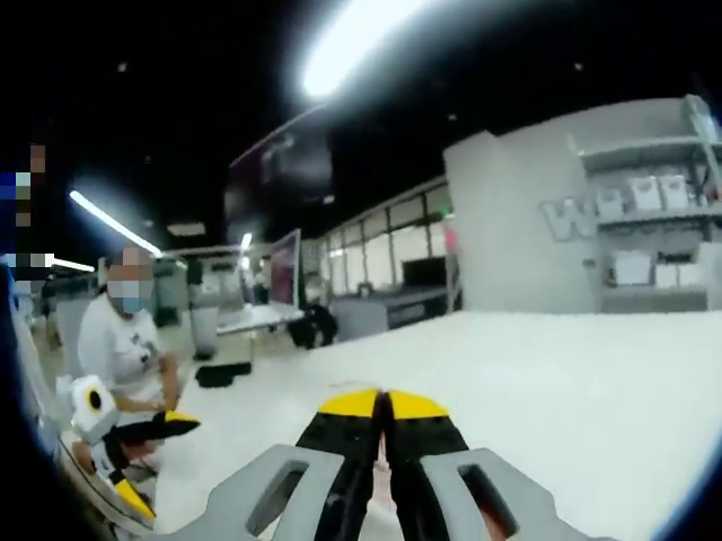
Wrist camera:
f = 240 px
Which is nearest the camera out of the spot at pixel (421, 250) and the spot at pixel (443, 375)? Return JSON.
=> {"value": "spot at pixel (443, 375)"}
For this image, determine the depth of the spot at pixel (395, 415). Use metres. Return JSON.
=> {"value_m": 0.08}
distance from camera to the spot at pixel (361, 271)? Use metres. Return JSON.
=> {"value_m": 5.05}
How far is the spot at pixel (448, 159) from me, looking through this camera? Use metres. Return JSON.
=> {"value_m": 2.78}
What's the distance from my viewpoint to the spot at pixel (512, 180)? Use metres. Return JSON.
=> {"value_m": 2.14}
